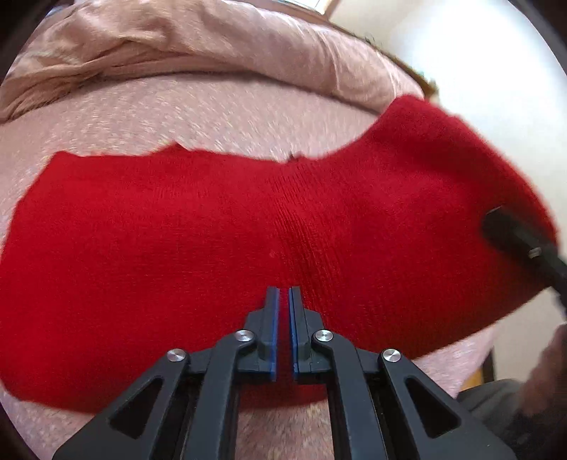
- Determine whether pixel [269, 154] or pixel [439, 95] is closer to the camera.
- Of pixel [439, 95] and pixel [269, 154], the one nearer the lens is pixel [269, 154].
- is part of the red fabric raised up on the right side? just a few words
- yes, it's raised there
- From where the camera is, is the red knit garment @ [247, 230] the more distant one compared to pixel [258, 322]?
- yes
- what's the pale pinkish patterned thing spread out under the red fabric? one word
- bedsheet
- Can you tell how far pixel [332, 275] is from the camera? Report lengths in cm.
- The z-distance from the camera to pixel [332, 275] is 12.9 centimeters.
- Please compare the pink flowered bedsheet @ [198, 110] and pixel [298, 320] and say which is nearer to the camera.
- Of the pink flowered bedsheet @ [198, 110] and pixel [298, 320], the lower depth value goes to pixel [298, 320].
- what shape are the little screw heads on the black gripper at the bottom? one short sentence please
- the screw heads are round.
